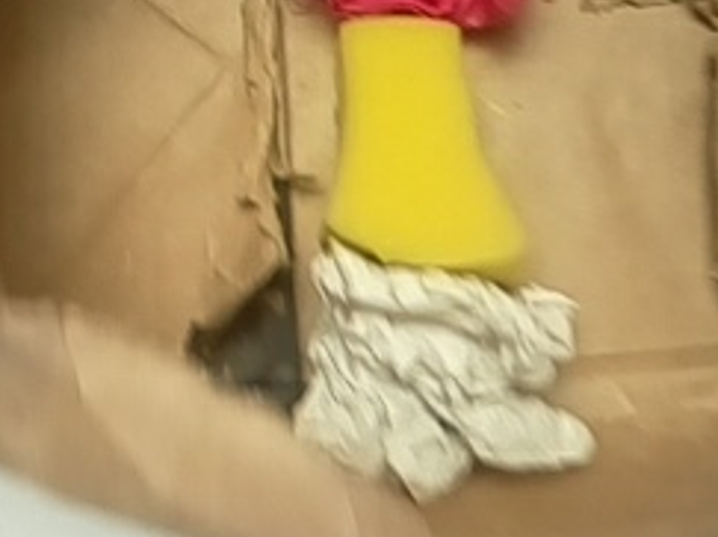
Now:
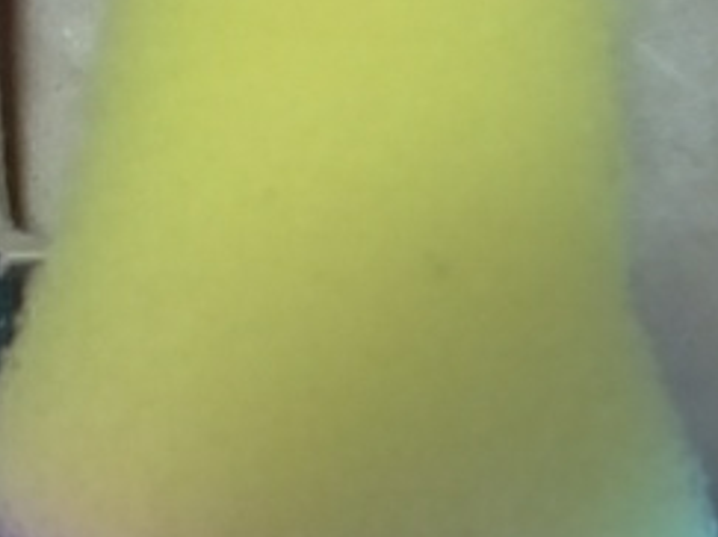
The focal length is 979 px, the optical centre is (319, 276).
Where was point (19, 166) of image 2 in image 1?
[291, 153]
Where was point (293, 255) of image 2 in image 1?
[403, 150]
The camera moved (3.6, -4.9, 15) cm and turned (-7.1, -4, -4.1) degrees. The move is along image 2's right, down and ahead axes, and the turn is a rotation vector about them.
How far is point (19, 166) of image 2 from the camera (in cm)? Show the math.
In image 1: (291, 153)
Lens distortion: small
Without the rotation = (291, 153) rotated by (7.1, 4, 4.1) degrees = (373, 28)
Disparity in x = 373 - 19 = 354 px
Pixels from centre = 373 - 319 = 54 px
Depth = (focal length * move right - pixels from centre * move ahead) / disparity = (979 * 3.6 - 54 * 15) / 354 = (3524.4 - 810) / 354 = 2714.4 / 354 = 7.7 cm
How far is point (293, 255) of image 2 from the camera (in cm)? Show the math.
In image 1: (403, 150)
Lens distortion: small
Without the rotation = (403, 150) rotated by (7.1, 4, 4.1) degrees = (489, 31)
Disparity in y = 31 - 255 = -224 px
Pixels from centre = 31 - 276 = -245 px
Depth = (focal length * move down - pixels from centre * move ahead) / disparity = (979 * (-4.9) - (-245) * 15) / (-224) = (-4797.1 - (-3675)) / (-224) = -1122.1 / (-224) = 5.0 cm
